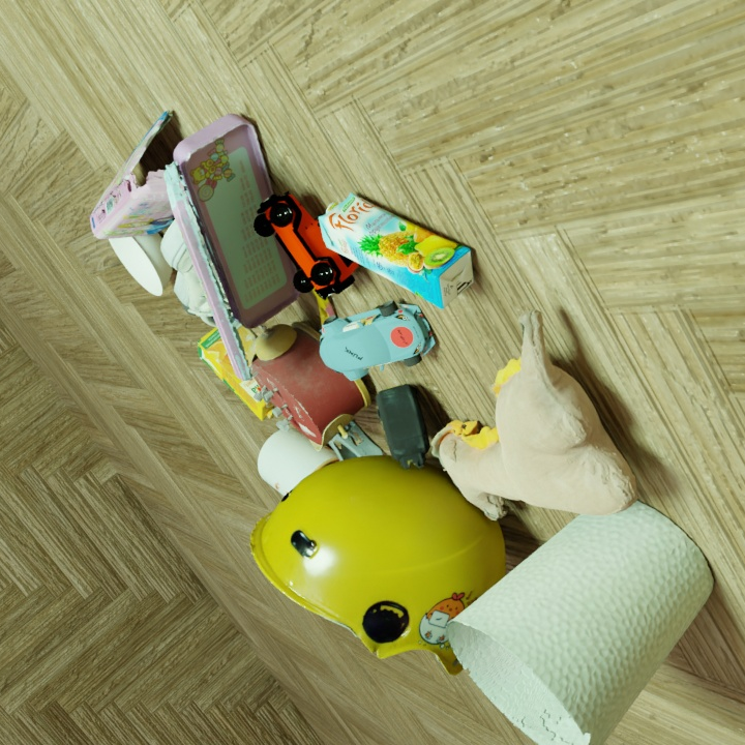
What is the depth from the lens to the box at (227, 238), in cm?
83.7
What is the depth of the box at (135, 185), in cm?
99.6
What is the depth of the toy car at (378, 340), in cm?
80.5
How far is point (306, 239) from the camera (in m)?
0.777
